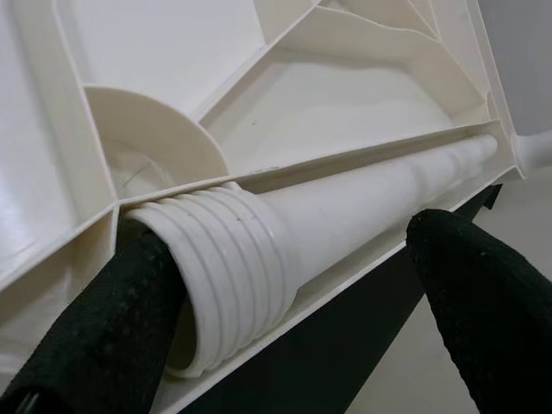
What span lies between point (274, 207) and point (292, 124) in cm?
6.8

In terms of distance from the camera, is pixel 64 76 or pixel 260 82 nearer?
pixel 64 76

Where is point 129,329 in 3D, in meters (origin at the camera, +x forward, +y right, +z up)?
(0.062, -0.027, -0.022)

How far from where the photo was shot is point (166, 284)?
0.072m

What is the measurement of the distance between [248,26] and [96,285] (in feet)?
0.398

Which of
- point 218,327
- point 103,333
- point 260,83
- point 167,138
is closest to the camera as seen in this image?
point 103,333

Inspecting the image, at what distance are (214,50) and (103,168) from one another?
0.241ft

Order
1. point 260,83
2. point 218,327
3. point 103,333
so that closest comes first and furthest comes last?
point 103,333 → point 218,327 → point 260,83

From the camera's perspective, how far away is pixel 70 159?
0.088 m

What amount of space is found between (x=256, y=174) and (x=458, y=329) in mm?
71

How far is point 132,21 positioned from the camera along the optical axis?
116 mm

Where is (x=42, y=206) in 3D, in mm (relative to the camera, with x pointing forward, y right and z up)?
(86, -59, 0)

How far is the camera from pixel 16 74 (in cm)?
8.9

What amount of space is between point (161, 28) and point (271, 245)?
8.9 centimetres

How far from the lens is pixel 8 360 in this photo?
0.252ft

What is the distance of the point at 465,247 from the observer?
0.076 metres

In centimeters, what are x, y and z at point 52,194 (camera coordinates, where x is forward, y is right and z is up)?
(8.8, -5.8, 0.3)

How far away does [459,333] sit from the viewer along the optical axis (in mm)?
78

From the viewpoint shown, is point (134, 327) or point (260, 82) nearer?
point (134, 327)

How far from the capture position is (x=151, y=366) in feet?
0.233

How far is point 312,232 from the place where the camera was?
0.362ft

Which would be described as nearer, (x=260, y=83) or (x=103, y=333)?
(x=103, y=333)
